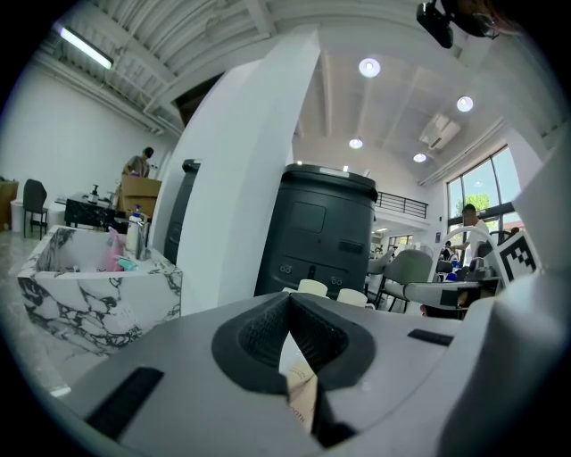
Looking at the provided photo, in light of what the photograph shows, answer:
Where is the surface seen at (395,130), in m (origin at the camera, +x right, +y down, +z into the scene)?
(4.043, -3.579, 3.576)

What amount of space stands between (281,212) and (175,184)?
0.920 m

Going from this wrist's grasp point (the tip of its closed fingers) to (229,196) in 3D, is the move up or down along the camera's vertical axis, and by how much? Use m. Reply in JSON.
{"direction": "up", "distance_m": 0.133}

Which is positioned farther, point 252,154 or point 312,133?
point 312,133

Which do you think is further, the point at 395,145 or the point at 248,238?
the point at 395,145

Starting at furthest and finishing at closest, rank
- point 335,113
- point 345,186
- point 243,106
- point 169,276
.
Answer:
1. point 335,113
2. point 345,186
3. point 243,106
4. point 169,276

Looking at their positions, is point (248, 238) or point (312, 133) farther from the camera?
point (312, 133)

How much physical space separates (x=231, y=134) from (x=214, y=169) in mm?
134

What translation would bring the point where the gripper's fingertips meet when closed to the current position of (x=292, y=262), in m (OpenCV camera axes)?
(0.013, 0.109, 0.474)

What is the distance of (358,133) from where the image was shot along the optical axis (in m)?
4.354

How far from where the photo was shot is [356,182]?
53.8 centimetres

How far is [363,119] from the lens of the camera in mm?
3713

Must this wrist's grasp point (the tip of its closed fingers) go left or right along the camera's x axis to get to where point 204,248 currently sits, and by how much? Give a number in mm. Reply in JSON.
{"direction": "left", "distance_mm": 244}

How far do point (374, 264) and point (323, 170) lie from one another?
1008mm

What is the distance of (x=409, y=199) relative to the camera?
16.922 feet

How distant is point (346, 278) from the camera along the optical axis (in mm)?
547

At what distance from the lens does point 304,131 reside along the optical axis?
504.7 cm

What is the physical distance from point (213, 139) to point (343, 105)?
5.429 meters

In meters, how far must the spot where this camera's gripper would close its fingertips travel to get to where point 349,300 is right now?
0.305

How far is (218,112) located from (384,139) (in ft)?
19.793

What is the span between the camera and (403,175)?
5.034 meters

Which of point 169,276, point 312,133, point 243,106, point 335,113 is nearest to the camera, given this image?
point 169,276

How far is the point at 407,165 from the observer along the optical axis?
4649 millimetres

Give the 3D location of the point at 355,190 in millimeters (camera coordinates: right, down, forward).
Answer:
(317, -167, 579)

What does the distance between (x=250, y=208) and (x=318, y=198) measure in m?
0.328

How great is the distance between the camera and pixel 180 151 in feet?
2.760

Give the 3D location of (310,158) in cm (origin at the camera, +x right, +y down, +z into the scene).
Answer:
(97.2, -293.6, 541.7)
